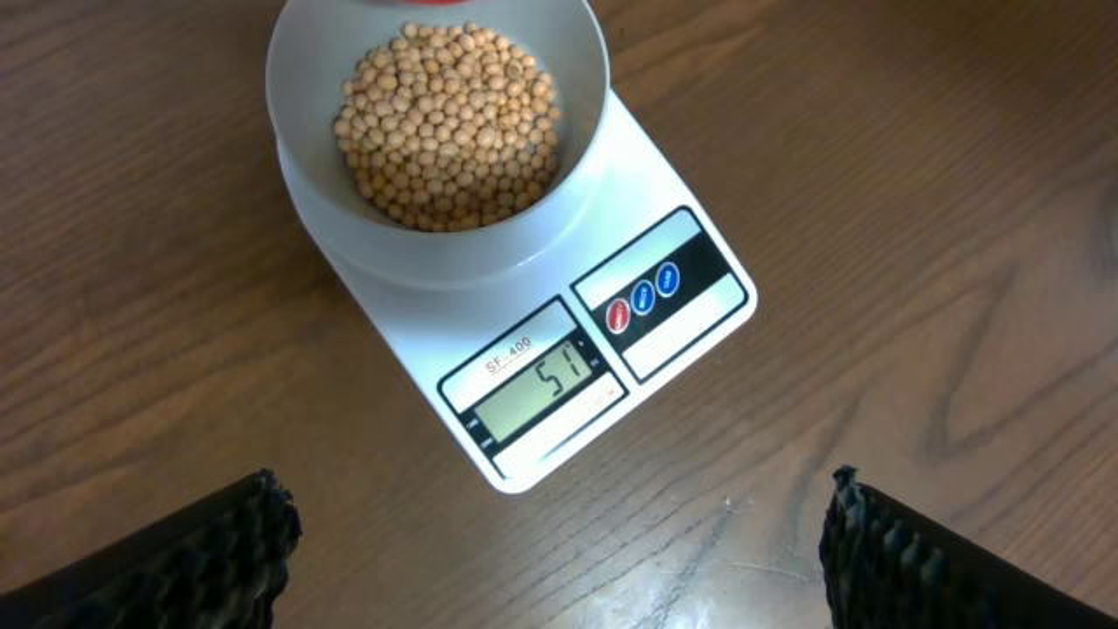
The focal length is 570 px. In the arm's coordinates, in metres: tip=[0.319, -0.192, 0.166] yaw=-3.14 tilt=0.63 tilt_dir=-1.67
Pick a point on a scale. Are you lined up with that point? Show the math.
Scale: pixel (537, 350)
Going straight down, the gripper lands at: (533, 453)
Offset right in the image ≈ 0.000 m
Offset up in the image ≈ 0.044 m
Image right, in the arm's axes = (cos(yaw), sin(yaw)) = (cos(-3.14), sin(-3.14)) = (-1.000, -0.002)
Image up, in the arm's axes = (-sin(yaw), cos(yaw)) = (0.002, -1.000)
Move = offset right × image right + offset up × image up = 0.000 × (-1.000, -0.002) + 0.044 × (0.002, -1.000) = (0.000, -0.044) m
Target = tip + move = (0.319, -0.192) + (0.000, -0.044) = (0.319, -0.236) m
Length of the move = √(0.000² + (-0.044)²) = 0.044 m
Lined up (within 0.02 m)? 0.044 ≥ 0.02, so no
